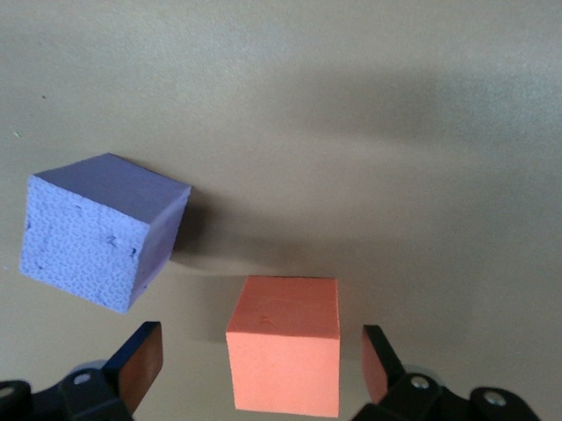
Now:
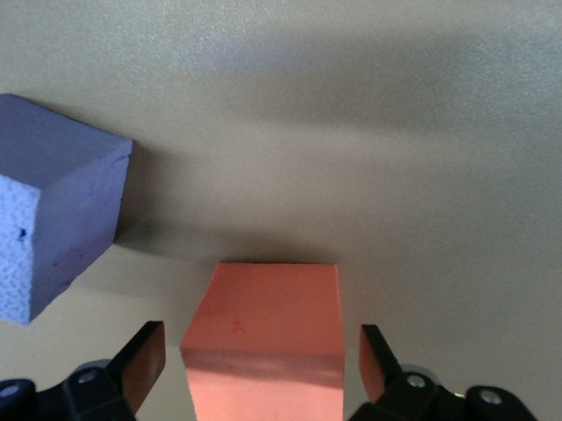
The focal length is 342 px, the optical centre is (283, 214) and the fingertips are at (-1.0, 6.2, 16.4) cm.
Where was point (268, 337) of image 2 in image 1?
[286, 327]
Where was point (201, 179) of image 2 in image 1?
[238, 213]
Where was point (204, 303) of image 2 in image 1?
[240, 303]
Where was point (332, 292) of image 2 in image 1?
[333, 298]
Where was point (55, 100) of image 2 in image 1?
[140, 157]
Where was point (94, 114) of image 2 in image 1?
[166, 167]
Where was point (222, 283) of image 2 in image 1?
[252, 290]
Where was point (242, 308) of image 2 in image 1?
[268, 307]
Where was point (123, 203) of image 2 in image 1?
[179, 230]
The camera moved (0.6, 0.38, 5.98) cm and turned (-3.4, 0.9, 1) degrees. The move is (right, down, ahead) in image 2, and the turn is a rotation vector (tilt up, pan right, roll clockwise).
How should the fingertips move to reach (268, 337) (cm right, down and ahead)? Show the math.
Match in image 1: (286, 327)
Lens distortion: small
Corrected for the turn = (286, 327) rotated by (3.4, -0.9, -1) degrees = (282, 305)
Parallax in y = 305 − 337 = -32 px
Pixels from centre = 305 − 214 = 91 px
Depth = (focal length × move down − pixels from centre × move ahead) / parallax = (342 × 0.38 − 91 × 5.98) / (-32) = (129.96 − 544.18) / (-32) = -414.22 / (-32) = 12.9 cm
Right of the camera = (x − centre x) × depth / focal length = (268 − 283) × 12.9 / 342 = -0.6 cm
Down from the camera = (y − centre y) × depth / focal length = (337 − 214) × 12.9 / 342 = 4.6 cm
Offset = (right, down, depth) − fingertips = (-0.6, 4.6, 12.9) − (-1.0, 6.2, 16.4) = (0.4, -1.6, -3.5) cm
If I closed now, would that point be between the fingertips? no
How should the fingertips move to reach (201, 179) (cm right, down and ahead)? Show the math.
Match in image 1: (238, 213)
Lens distortion: small
Corrected for the turn = (238, 213) rotated by (3.4, -0.9, -1) degrees = (232, 193)
Parallax in x = 232 − 201 = 31 px
Pixels from centre = 232 − 283 = -51 px
Depth = (focal length × move right − pixels from centre × move ahead) / parallax = (342 × 0.6 − (-51) × 5.98) / 31 = (205.2 − (-304.98)) / 31 = 510.18 / 31 = 16.5 cm
Right of the camera = (x − centre x) × depth / focal length = (201 − 283) × 16.5 / 342 = -4.0 cm
Down from the camera = (y − centre y) × depth / focal length = (179 − 214) × 16.5 / 342 = -1.7 cm
Offset = (right, down, depth) − fingertips = (-4.0, -1.7, 16.5) − (-1.0, 6.2, 16.4) = (-3.0, -7.9, 0.1) cm
If I closed now, would that point be between the fingertips? no
